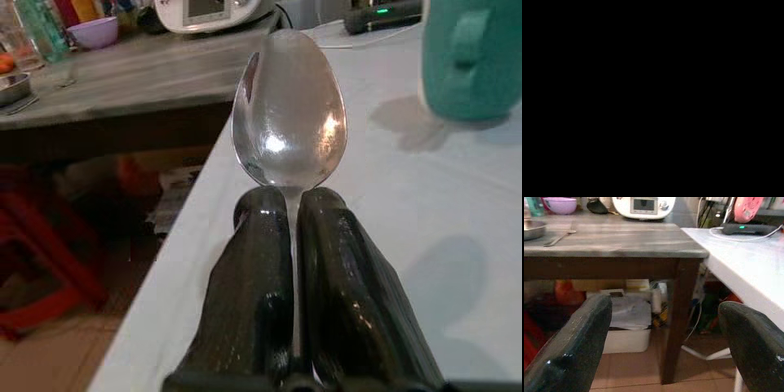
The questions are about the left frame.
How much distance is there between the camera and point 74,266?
3.341 ft

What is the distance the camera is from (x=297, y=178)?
0.12 metres

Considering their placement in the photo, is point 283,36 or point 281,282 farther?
point 283,36

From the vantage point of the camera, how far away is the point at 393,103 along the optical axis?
33.4 centimetres

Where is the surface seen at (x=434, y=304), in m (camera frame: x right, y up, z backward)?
(0.079, -0.051, -0.150)

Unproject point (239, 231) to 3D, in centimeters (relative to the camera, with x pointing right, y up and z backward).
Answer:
(-0.5, -0.9, -8.0)

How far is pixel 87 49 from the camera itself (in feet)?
3.18

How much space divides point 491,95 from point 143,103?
16.41 inches

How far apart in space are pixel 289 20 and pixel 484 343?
1.08m

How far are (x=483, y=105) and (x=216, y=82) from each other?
1.181 ft

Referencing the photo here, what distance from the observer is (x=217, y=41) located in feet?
2.42

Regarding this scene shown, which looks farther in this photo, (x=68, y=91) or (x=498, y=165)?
(x=68, y=91)

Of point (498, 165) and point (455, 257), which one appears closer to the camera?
point (455, 257)

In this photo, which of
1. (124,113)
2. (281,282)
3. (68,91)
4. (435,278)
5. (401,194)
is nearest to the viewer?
(281,282)

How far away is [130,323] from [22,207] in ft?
3.05

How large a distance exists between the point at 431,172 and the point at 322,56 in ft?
0.48

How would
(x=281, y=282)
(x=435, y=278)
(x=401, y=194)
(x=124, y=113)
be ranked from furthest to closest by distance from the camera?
(x=124, y=113)
(x=401, y=194)
(x=435, y=278)
(x=281, y=282)

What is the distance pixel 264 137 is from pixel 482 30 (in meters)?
0.18

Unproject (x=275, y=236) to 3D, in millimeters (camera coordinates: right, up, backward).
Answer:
(3, -10, -74)

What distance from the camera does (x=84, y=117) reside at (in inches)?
19.89

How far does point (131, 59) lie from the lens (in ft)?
2.50

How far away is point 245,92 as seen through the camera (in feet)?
0.41

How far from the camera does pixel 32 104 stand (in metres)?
0.59
